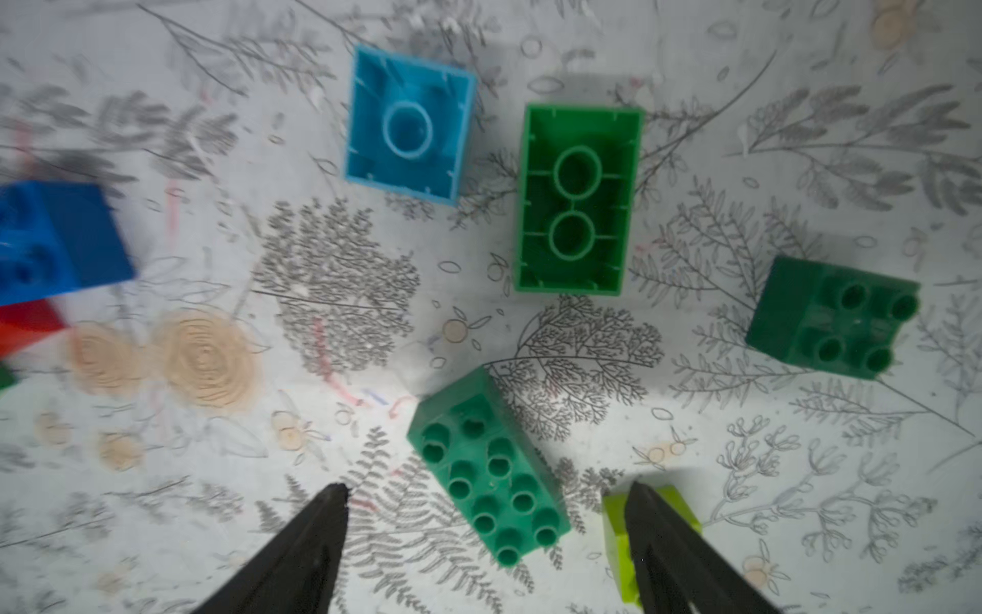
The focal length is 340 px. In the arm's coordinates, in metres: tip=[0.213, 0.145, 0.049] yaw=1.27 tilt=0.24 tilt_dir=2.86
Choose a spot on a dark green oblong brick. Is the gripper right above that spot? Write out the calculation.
Dark green oblong brick: pixel (487, 468)
Where the gripper would land: (488, 446)
Error right in the image ≈ 0.000 m
Error up in the image ≈ -0.006 m
Image right, in the arm's axes = (cos(yaw), sin(yaw)) = (cos(1.27), sin(1.27)) = (0.296, 0.955)
Image up, in the arm's axes = (-sin(yaw), cos(yaw)) = (-0.955, 0.296)
Move = error right × image right + error up × image up = 0.000 × (0.296, 0.955) + (-0.006) × (-0.955, 0.296) = (0.006, -0.002) m
Goal = tip + move = (0.213, 0.145) + (0.006, -0.002) = (0.219, 0.143) m
Length of the move = √(0.006² + (-0.002)²) = 0.006 m
Lined up (within 0.02 m)? 0.006 < 0.02, so yes
